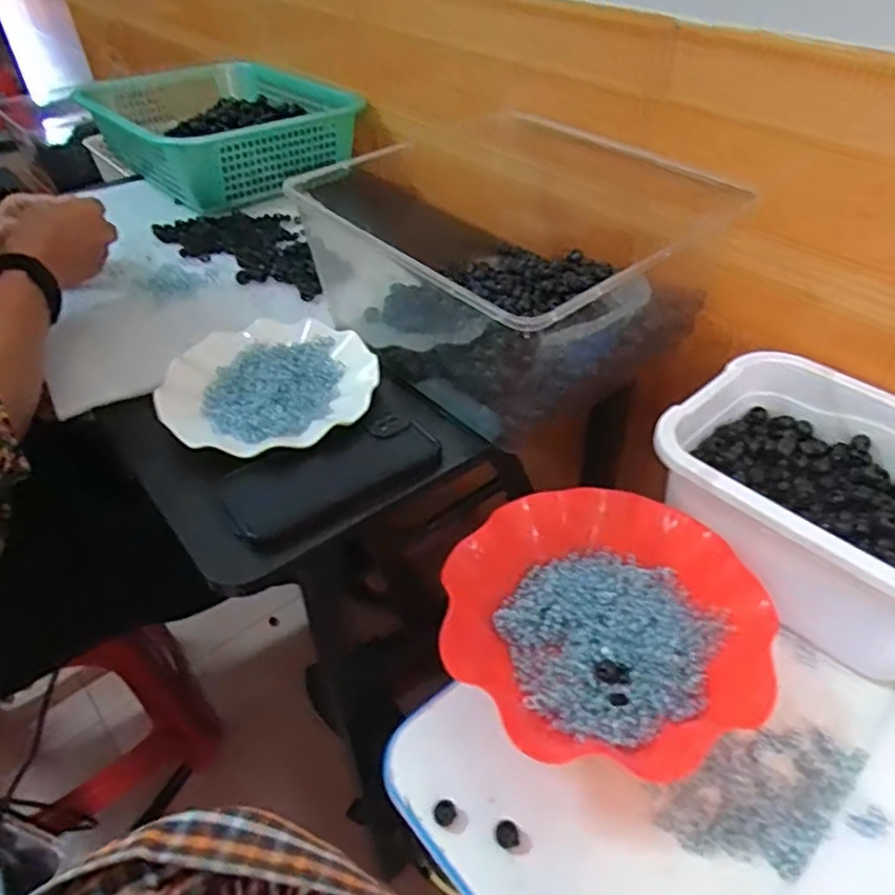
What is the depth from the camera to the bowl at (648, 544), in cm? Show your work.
Edges: (438, 637), (776, 635)
Physical size across the line of sight ≈ 25.1 cm
Size in the image = sqrt((776 - 438)^2 + (637 - 635)^2) = 338 px
Focal length ≈ 690 px
Depth = focal length * physical size / size in the image = 690 * 25.1 / 338 = 51.2 cm
